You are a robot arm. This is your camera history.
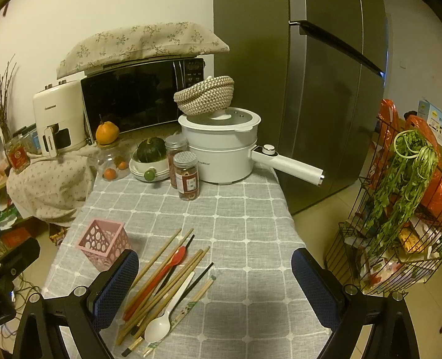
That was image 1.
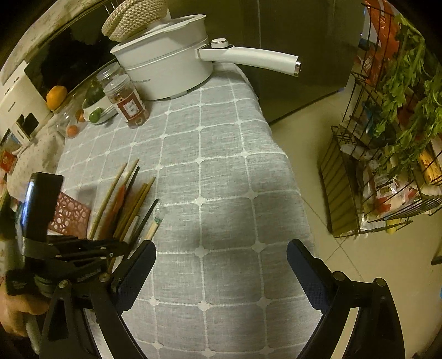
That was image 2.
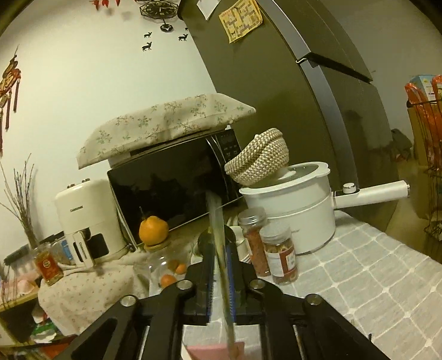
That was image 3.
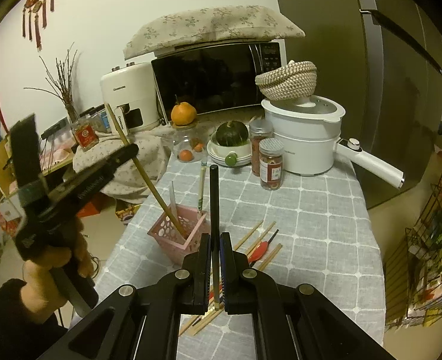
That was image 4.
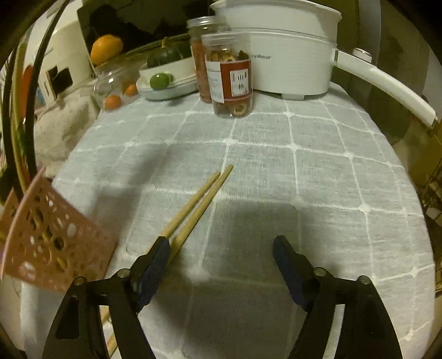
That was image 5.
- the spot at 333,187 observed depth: 139 mm.
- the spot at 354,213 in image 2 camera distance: 303 mm.
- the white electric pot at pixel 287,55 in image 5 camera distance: 167 mm.
